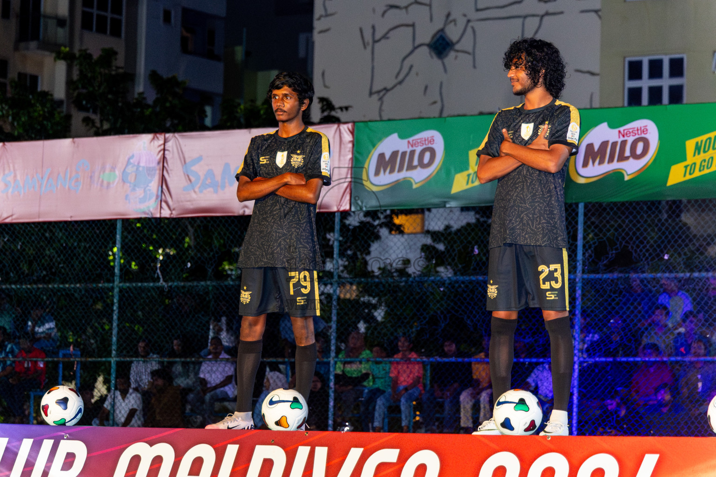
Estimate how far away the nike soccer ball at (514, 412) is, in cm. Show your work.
Edge pixels: (492, 414), (542, 414)
Actual span ≈ 21.2 cm
Span in the image = 542 − 492 = 50 px
Focal length ≈ 1710 px
Distance = focal length × actual span ÷ span in the image = 1710 × 21.2 ÷ 50 = 725.0 cm
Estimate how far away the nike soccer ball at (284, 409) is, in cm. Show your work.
Edge pixels: (261, 409), (308, 409)
Actual span ≈ 22.3 cm
Span in the image = 308 − 261 = 47 px
Distance = focal length × actual span ÷ span in the image = 1710 × 22.3 ÷ 47 = 811.3 cm
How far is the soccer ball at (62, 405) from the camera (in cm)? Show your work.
Edge pixels: (40, 406), (83, 406)
Actual span ≈ 22.6 cm
Span in the image = 83 − 40 = 43 px
Distance = focal length × actual span ÷ span in the image = 1710 × 22.6 ÷ 43 = 898.7 cm
